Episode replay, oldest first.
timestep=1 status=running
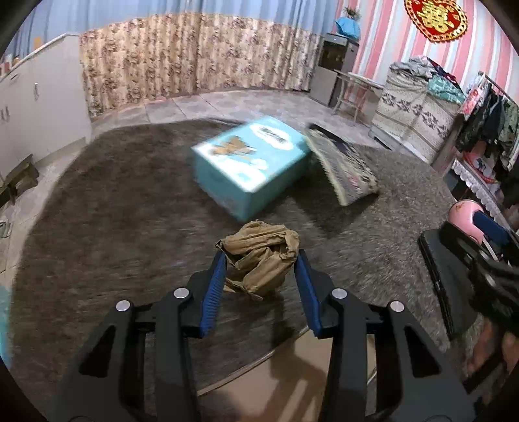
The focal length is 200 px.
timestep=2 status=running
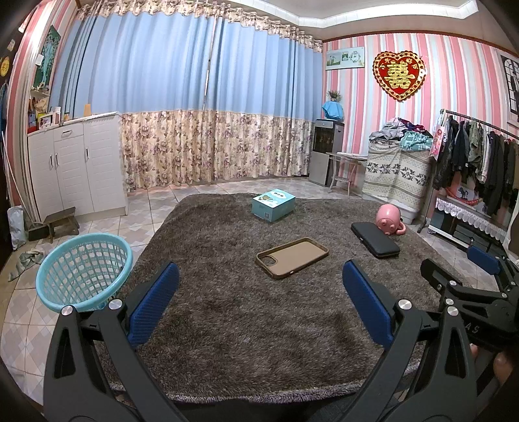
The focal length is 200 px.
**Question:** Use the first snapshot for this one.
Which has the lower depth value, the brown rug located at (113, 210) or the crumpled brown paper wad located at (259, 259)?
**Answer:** crumpled brown paper wad

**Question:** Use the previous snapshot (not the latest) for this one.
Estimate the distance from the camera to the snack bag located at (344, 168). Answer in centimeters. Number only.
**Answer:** 18.5

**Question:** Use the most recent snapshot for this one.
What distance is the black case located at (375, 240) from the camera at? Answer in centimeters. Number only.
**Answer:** 43.2

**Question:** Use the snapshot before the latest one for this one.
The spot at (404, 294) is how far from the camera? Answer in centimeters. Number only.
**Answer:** 15.0

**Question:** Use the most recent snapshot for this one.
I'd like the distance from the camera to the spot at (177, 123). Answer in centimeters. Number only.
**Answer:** 205.6

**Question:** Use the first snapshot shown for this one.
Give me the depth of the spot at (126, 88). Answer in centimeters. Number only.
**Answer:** 137.6

